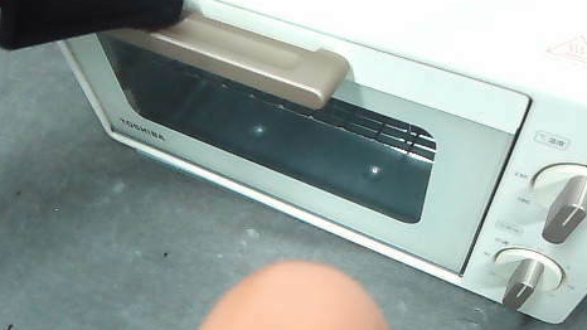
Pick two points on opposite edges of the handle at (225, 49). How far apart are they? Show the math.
Real span ≈ 2.4 cm
Edge pixels: (217, 75), (234, 27)
Apparent span = √((234 − 217)² + (75 − 27)²) = 51 px
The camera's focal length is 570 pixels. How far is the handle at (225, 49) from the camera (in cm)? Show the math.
Distance = focal length × real span ÷ apparent span = 570 × 2.4 ÷ 51 = 26.8 cm
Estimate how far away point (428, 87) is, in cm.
24.9
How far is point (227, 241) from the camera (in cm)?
43.8
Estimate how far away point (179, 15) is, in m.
0.278
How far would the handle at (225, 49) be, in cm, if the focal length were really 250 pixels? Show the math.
Distance = focal length × real span ÷ apparent span = 250 × 2.4 ÷ 51 = 11.8 cm
